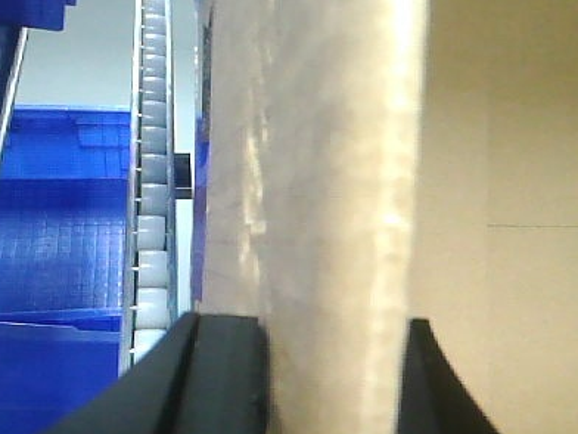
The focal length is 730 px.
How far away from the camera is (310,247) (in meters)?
0.084

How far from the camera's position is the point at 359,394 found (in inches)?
2.85

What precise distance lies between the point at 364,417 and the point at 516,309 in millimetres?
292

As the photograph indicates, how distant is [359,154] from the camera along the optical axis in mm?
72

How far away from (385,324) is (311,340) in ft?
0.047

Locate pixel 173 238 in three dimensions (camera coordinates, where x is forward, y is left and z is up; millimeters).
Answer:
(586, 94, -17)

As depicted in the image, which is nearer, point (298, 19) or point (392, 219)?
point (392, 219)

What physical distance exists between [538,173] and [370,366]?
30.6 cm

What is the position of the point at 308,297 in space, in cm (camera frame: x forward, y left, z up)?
(8.4, -0.2, -0.9)

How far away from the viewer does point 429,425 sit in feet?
0.290

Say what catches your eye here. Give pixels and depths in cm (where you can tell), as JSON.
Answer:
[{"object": "blue tray", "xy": [42, 250]}, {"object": "roller track", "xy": [148, 176], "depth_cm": 62.7}]

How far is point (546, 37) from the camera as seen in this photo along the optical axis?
353 millimetres

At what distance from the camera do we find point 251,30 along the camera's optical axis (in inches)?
5.52

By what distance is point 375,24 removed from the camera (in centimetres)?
7.1

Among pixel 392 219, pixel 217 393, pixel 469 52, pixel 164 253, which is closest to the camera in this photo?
pixel 392 219

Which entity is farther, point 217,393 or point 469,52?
point 469,52

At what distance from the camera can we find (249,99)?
0.443ft

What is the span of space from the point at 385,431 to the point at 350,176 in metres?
0.025
